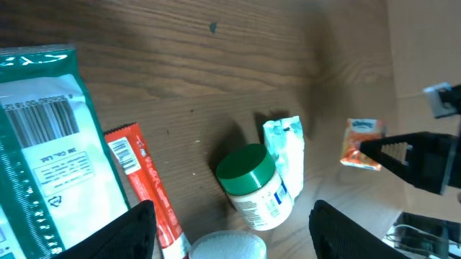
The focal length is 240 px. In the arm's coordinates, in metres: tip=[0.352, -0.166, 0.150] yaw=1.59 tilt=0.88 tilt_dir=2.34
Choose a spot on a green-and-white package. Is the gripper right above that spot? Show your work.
Green-and-white package: at (63, 198)
Where the gripper would land: (120, 178)
Offset right in the image ≈ -0.041 m
Offset up in the image ≈ -0.011 m
Image right, in the arm's axes = (cos(yaw), sin(yaw)) = (cos(1.59), sin(1.59)) = (-0.019, 1.000)
Image up, in the arm's axes = (-sin(yaw), cos(yaw)) = (-1.000, -0.019)
Move = offset right × image right + offset up × image up = -0.041 × (-0.019, 1.000) + (-0.011) × (-1.000, -0.019) = (0.012, -0.041) m
Target = tip + move = (0.352, -0.166) + (0.012, -0.041) = (0.364, -0.207) m
Distance to move = √(0.012² + (-0.041)²) = 0.043 m
Lined up (within 0.02 m)? 0.043 ≥ 0.02, so no
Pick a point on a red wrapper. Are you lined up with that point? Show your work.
Red wrapper: at (125, 139)
Where the gripper would land: (120, 178)
Offset right in the image ≈ 0.004 m
Offset up in the image ≈ 0.035 m
Image right, in the arm's axes = (cos(yaw), sin(yaw)) = (cos(1.59), sin(1.59)) = (-0.019, 1.000)
Image up, in the arm's axes = (-sin(yaw), cos(yaw)) = (-1.000, -0.019)
Move = offset right × image right + offset up × image up = 0.004 × (-0.019, 1.000) + 0.035 × (-1.000, -0.019) = (-0.035, 0.003) m
Target = tip + move = (0.352, -0.166) + (-0.035, 0.003) = (0.317, -0.163) m
Distance to move = √((-0.035)² + 0.003²) = 0.035 m
Lined up (within 0.02 m)? 0.035 ≥ 0.02, so no
